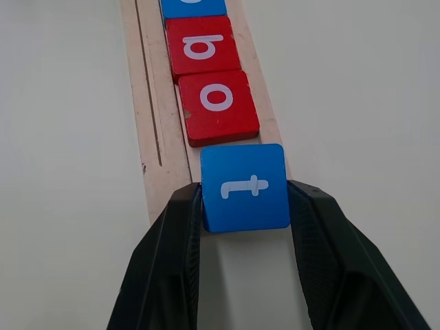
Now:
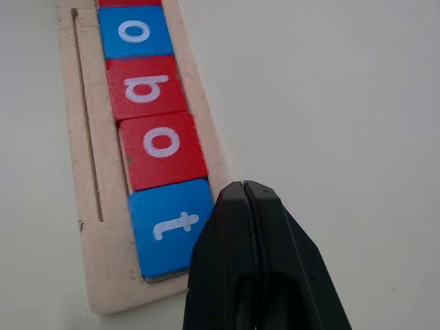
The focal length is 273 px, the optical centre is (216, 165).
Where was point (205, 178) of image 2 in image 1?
[258, 132]
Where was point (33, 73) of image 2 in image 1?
[92, 40]
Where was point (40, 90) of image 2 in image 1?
[99, 55]
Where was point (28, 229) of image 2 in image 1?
[97, 178]
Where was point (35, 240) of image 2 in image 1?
[104, 188]
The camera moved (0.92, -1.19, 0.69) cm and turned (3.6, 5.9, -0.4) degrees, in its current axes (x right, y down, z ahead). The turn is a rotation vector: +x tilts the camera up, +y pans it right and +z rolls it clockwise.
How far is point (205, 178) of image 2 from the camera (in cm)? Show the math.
Match in image 1: (258, 132)
Lens distortion: small
Corrected for the turn = (258, 132) rotated by (-3.6, -5.9, 0.4) degrees = (230, 150)
Disparity in y = 150 - 178 = -28 px
Pixels from centre = 150 - 165 = -15 px
Depth = (focal length × move down - pixels from centre × move ahead) / disparity = (273 × (-1.19) - (-15) × 0.69) / (-28) = (-324.87 - (-10.35)) / (-28) = -314.52 / (-28) = 11.2 cm
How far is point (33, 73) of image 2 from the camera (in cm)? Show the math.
Match in image 1: (92, 40)
Lens distortion: small
Corrected for the turn = (92, 40) rotated by (-3.6, -5.9, 0.4) degrees = (61, 53)
Disparity in x = 61 - 33 = 28 px
Pixels from centre = 61 - 216 = -155 px
Depth = (focal length × move right - pixels from centre × move ahead) / disparity = (273 × 0.92 - (-155) × 0.69) / 28 = (251.16 - (-106.95)) / 28 = 358.11 / 28 = 12.8 cm
